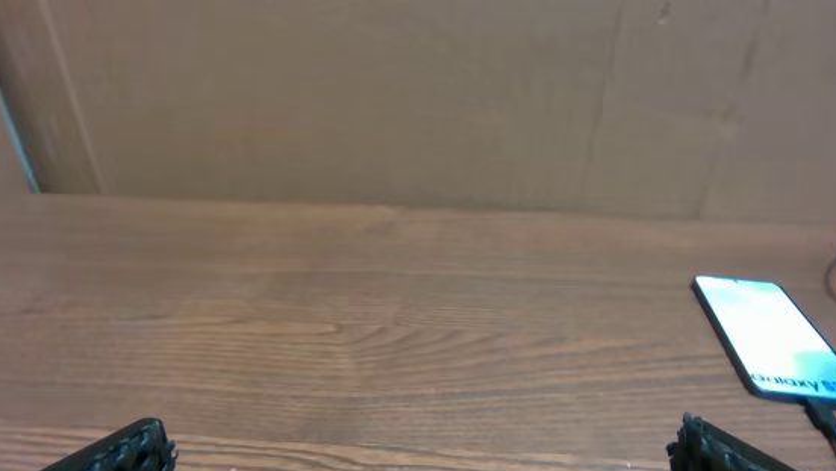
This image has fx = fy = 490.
Where does the phone sit laterally compared with the fingertips in inches? Positive means left.
-10.9
By how much should the gripper move forward to bring its tips level with the phone in inches?
8.6
